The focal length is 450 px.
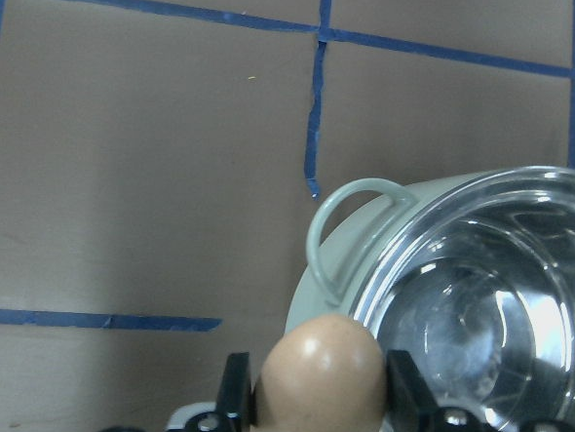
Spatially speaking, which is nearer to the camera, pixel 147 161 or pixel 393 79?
pixel 147 161

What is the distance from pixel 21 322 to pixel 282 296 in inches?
7.15

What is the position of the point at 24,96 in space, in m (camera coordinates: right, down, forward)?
(-0.184, -0.084, 0.314)

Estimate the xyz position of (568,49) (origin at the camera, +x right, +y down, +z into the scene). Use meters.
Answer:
(0.266, -0.158, 0.426)

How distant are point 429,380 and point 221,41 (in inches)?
11.64

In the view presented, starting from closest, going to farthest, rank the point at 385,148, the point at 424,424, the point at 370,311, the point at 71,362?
the point at 424,424 → the point at 370,311 → the point at 71,362 → the point at 385,148

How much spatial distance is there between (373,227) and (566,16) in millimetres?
333

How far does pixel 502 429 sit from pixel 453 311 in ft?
0.27

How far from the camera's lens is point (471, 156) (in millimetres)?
394

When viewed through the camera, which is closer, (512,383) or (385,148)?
(512,383)

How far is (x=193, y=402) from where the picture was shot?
32.6cm

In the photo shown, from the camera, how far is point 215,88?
1.133ft

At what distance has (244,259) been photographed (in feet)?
1.12

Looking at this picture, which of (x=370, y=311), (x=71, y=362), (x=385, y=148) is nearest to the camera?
(x=370, y=311)

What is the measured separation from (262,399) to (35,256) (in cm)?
23.4

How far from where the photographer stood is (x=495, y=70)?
0.41 metres

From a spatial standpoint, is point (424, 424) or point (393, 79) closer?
point (424, 424)

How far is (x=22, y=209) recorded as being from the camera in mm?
309

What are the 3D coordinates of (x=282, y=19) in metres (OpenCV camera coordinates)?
(-0.004, -0.157, 0.361)

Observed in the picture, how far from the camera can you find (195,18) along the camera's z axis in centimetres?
34.5

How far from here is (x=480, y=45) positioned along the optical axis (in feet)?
1.32

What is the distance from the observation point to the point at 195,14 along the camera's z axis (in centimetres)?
34.5

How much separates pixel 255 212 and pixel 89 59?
164 millimetres
